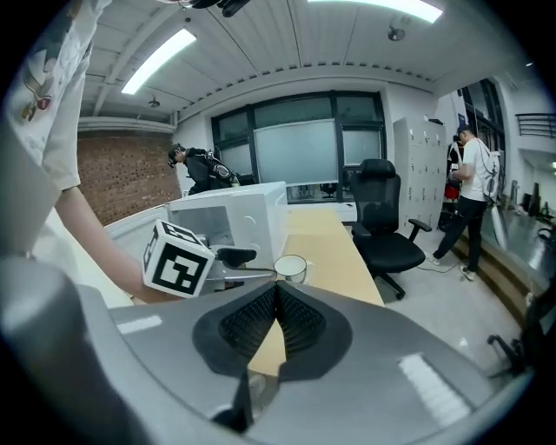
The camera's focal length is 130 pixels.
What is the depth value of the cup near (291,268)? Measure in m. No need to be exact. roughly 0.29m
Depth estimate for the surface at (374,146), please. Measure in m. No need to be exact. roughly 1.74m
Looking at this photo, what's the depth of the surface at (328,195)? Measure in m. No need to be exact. roughly 2.37m
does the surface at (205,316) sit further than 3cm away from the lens yes
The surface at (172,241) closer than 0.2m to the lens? yes
